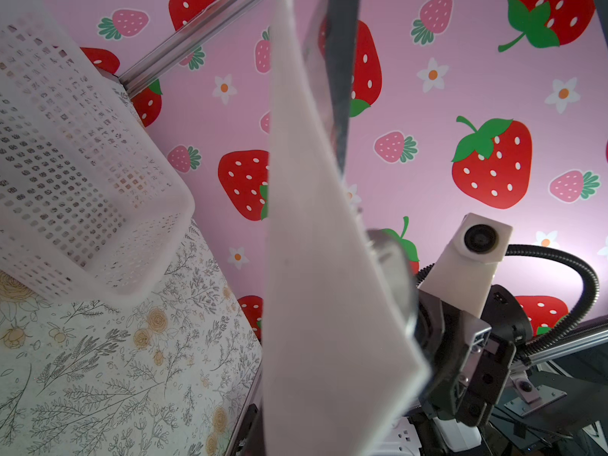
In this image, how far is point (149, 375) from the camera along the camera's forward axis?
0.361 m

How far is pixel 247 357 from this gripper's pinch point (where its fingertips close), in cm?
56.7

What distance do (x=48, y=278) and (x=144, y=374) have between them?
18.2 centimetres

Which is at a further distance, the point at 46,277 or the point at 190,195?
the point at 190,195

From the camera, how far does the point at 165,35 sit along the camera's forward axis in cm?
59.2

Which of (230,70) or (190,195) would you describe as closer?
(190,195)

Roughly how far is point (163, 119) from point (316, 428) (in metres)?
0.765

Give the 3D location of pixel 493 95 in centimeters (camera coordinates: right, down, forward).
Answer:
(40.2, -26.2, 55.6)

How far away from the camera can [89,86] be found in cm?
37.3

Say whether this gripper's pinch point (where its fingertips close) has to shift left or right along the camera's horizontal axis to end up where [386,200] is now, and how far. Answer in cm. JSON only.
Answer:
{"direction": "right", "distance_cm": 20.0}

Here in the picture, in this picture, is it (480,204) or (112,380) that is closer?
(112,380)

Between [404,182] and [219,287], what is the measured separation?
0.500m

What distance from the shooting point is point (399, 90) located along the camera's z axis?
580 millimetres

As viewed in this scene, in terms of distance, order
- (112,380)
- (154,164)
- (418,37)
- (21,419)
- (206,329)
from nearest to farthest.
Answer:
1. (21,419)
2. (112,380)
3. (154,164)
4. (206,329)
5. (418,37)

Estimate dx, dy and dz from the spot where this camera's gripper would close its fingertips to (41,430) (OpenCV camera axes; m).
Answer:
(-0.255, 0.130, 0.146)

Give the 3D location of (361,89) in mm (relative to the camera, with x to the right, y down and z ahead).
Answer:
(129, -292, 590)

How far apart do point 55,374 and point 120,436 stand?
103 millimetres

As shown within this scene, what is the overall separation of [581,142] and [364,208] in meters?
0.460

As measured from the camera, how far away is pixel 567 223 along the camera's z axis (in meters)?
0.579

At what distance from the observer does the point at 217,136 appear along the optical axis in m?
0.650

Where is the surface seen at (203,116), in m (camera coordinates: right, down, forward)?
(-0.252, -0.258, 0.647)

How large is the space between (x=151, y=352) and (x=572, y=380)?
925mm

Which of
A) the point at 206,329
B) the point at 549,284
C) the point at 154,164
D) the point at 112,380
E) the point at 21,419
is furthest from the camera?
the point at 549,284

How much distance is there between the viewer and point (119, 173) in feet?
1.407

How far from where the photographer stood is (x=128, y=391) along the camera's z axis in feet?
1.065

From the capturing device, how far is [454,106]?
22.44 inches

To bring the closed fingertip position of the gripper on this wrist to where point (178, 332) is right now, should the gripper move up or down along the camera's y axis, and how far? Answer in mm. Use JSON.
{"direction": "down", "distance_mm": 117}
